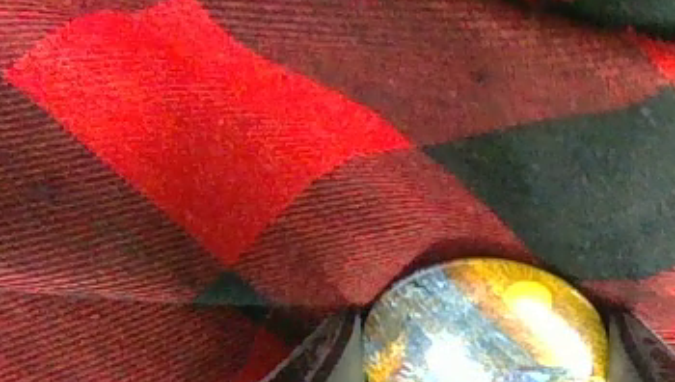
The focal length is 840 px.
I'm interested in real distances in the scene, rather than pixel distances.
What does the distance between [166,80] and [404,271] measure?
0.144ft

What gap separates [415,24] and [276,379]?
0.049 meters

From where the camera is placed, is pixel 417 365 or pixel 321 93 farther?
pixel 417 365

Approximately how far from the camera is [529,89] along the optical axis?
4.26 inches

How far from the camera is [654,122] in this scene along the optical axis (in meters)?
0.112

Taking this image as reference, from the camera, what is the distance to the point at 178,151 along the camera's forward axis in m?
0.115

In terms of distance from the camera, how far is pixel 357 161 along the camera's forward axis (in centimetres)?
11.7

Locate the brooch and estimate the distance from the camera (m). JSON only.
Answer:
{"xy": [486, 352], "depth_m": 0.132}

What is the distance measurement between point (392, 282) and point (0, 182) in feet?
0.178

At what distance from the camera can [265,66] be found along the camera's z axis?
0.358ft

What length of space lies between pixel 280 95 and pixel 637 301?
66mm

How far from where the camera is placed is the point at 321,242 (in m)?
0.121

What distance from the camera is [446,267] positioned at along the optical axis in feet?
0.420

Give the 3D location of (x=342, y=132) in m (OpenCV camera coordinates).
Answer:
(0.001, -0.008, 0.114)

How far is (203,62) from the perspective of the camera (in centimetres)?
10.9

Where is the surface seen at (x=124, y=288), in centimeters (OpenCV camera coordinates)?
(-2.7, 1.3, 11.6)
